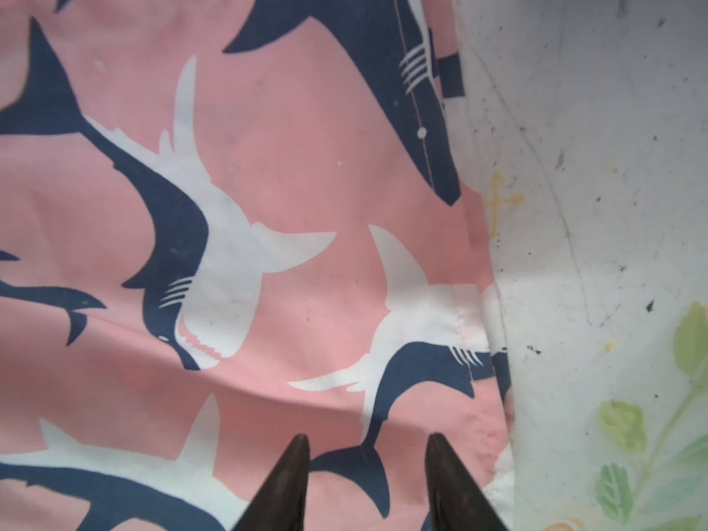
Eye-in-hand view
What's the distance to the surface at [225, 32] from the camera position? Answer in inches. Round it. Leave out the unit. 5
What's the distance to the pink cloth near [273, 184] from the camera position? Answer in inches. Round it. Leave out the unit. 5
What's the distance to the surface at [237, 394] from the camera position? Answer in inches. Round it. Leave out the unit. 6
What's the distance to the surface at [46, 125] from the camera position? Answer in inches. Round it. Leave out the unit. 5
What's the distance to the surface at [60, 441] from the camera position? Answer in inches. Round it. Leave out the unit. 6
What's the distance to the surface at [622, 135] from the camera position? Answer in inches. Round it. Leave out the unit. 5
